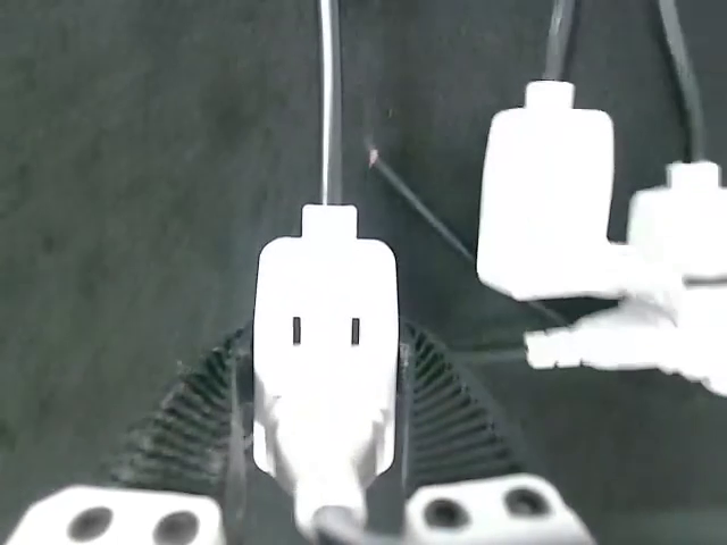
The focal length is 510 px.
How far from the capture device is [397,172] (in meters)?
0.15

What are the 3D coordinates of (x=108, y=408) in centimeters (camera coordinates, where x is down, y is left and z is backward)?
(4.7, 8.1, -16.9)

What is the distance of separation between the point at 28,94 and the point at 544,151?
14.2cm

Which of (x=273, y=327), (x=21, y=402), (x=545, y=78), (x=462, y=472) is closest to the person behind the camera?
(x=462, y=472)

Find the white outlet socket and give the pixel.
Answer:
[325, 279]

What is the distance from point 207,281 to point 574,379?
0.399 feet

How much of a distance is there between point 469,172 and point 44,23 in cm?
12.5

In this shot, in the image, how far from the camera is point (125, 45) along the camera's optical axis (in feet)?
0.47

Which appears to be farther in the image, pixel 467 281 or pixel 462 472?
pixel 467 281

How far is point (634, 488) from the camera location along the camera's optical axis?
0.588 feet

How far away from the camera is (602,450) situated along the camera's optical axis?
17.5 cm

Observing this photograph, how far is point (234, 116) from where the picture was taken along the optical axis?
0.15 metres

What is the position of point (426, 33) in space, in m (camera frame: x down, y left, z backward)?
(-0.064, -0.019, -0.142)

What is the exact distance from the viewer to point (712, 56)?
0.475ft

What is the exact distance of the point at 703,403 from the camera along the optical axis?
172 mm

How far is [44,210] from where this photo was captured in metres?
0.15

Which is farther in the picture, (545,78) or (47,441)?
(47,441)

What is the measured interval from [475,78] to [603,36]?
0.04 metres
